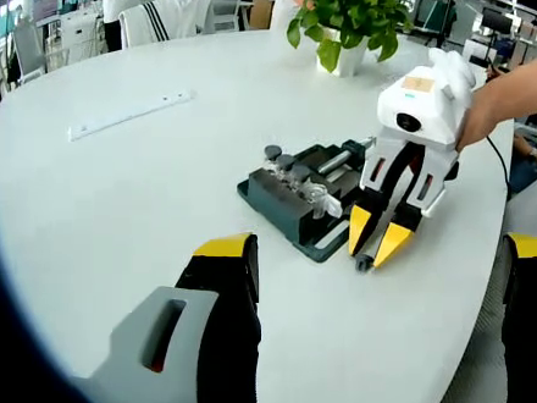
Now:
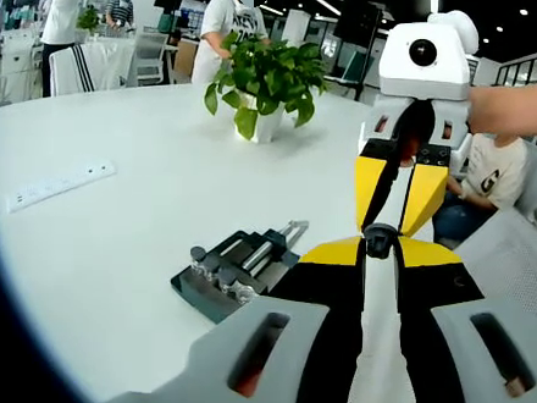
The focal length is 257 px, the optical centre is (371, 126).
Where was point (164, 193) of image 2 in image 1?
[242, 113]
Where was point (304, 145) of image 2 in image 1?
[386, 80]
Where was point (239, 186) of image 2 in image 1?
[320, 109]
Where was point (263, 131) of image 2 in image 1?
[345, 65]
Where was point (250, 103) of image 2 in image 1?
[334, 36]
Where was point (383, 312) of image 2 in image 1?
[453, 237]
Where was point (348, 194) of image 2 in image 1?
hidden
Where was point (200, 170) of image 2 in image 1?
[281, 96]
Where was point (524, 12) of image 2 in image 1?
out of view
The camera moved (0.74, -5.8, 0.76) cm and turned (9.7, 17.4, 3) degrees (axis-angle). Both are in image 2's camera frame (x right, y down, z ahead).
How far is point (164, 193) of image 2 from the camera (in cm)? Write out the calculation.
In image 1: (242, 113)
Lens distortion: too large to triangulate
Estimated depth ≈ 32.3 cm
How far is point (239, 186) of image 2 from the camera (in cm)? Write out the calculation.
In image 1: (320, 109)
Lens distortion: too large to triangulate
Estimated depth ≈ 44.4 cm
